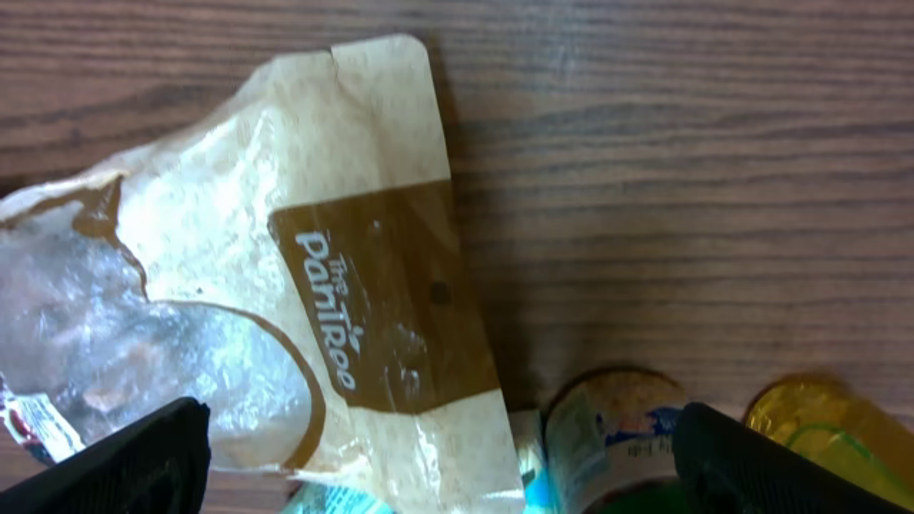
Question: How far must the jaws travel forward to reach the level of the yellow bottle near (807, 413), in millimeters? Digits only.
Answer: 70

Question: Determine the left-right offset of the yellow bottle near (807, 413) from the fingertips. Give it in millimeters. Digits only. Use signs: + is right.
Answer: 141

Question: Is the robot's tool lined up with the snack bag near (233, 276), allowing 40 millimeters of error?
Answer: No

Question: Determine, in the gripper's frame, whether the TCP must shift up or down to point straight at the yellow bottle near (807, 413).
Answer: down

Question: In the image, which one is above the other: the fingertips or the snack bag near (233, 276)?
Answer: The snack bag near (233, 276)

